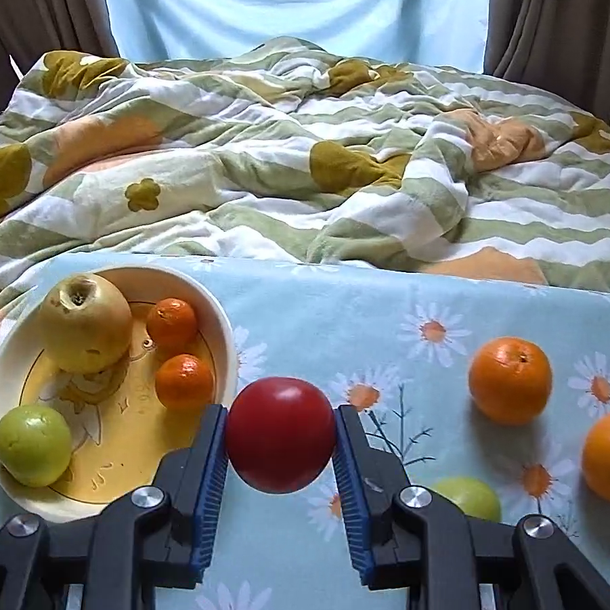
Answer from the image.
To move the green apple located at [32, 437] toward the middle of the image, do I slide it left or right?
Answer: Right
If the image is turned a quarter turn counterclockwise, does the green apple end up higher or lower than the small red fruit located at [281, 421]?
Answer: Lower
Suppose a laser rangefinder on the camera measures both. Which reflection returns later, the green apple or the small red fruit located at [281, 421]?
Answer: The green apple
A robot must reject the incorrect claim about distance to the camera. Which does it reject: the green apple is nearer or the small red fruit located at [281, 421] is nearer?
Answer: The green apple is nearer
